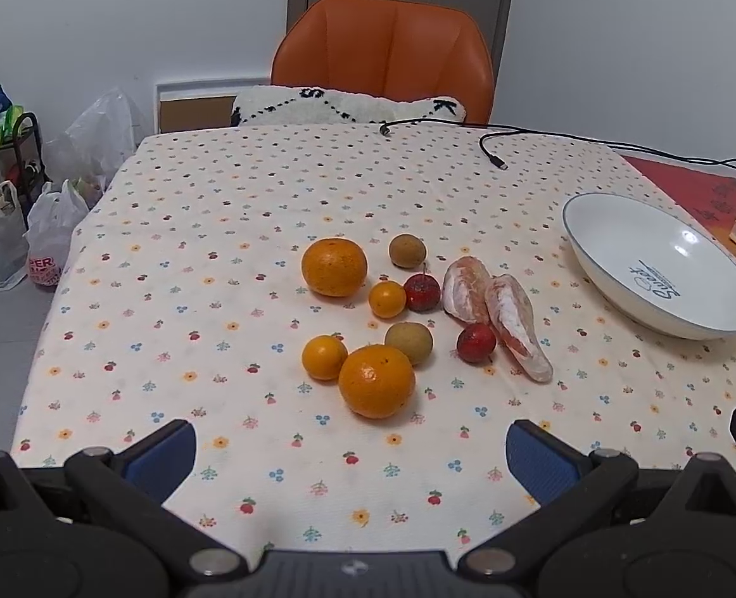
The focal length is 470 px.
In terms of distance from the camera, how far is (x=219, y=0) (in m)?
1.391

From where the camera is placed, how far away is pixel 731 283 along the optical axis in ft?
1.174

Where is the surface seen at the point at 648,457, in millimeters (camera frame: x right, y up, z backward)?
(171, -94, -238)

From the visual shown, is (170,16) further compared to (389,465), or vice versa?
(170,16)

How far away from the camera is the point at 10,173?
1.333 metres

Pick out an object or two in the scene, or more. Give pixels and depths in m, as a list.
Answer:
- tablecloth (244, 232): 0.372 m

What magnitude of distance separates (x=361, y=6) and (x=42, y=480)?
1.105 metres

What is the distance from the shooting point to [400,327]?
0.273 meters

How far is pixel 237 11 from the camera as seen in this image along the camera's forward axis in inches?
56.55

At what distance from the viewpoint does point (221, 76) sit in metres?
1.581

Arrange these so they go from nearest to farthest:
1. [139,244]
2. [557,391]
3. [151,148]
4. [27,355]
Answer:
1. [557,391]
2. [139,244]
3. [151,148]
4. [27,355]

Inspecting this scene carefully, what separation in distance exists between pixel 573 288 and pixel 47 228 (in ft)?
4.769

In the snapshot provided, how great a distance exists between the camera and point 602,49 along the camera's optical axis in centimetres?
120.1

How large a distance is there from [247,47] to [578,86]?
1181 millimetres

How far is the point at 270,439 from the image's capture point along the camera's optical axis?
0.755 ft

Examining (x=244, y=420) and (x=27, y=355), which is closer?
(x=244, y=420)

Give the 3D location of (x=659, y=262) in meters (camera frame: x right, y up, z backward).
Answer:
(0.292, 0.038, -0.407)

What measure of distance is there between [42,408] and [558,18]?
1779mm
